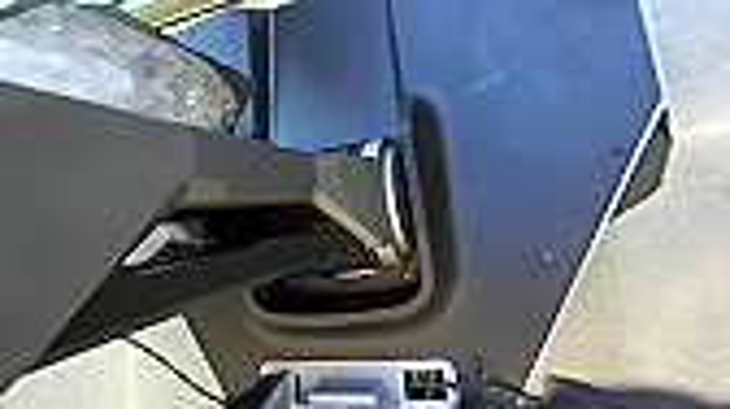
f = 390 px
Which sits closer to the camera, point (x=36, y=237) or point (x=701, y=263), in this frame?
Point (x=36, y=237).
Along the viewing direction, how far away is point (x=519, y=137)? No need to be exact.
Approx. 36 centimetres.
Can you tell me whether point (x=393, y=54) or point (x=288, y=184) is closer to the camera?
Point (x=288, y=184).
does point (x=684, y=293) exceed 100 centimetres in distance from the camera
No.
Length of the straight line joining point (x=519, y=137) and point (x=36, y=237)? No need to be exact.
Approx. 35 centimetres.
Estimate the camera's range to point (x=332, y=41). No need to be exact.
Approx. 47 centimetres.
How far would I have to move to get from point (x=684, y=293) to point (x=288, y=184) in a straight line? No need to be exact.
Approx. 61 centimetres.
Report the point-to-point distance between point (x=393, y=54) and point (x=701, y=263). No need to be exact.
Approx. 52 centimetres.
